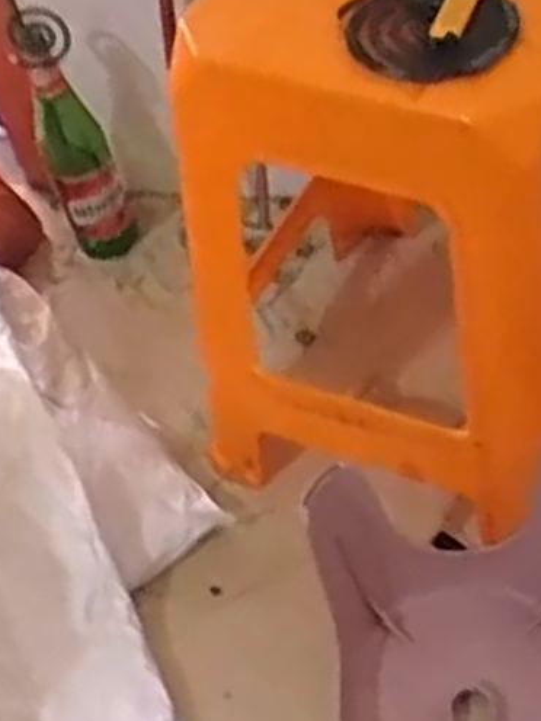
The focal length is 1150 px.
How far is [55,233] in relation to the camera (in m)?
1.502

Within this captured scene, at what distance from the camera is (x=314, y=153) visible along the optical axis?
81.9cm

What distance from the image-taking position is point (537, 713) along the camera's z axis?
0.990m

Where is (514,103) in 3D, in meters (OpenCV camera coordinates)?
(0.162, -0.170, 0.758)

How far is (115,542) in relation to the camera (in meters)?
1.101

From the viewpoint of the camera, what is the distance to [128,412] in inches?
48.65

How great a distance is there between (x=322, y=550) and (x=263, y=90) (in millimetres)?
360

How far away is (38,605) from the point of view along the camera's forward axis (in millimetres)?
1056

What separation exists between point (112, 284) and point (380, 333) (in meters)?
0.339

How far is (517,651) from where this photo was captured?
100.7 centimetres

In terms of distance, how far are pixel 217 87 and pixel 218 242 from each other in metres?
0.162

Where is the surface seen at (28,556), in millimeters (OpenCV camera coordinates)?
(-217, 178, 1070)

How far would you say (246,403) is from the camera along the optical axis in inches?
43.85

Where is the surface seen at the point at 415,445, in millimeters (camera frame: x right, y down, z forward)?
(127, 75, 1001)

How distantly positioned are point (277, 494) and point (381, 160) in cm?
45.6

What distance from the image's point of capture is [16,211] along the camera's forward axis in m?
1.444

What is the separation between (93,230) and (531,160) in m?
0.749
